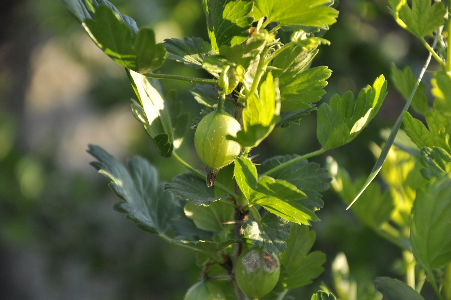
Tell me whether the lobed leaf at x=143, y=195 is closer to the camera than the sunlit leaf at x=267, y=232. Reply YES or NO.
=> NO
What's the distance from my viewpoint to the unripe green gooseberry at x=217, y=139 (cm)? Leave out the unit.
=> 17.0
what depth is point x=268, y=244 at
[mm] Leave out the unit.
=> 172
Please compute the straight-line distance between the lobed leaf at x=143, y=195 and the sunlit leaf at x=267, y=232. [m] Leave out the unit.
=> 0.054
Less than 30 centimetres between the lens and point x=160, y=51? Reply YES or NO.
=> YES
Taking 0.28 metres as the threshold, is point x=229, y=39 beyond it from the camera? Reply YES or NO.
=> NO
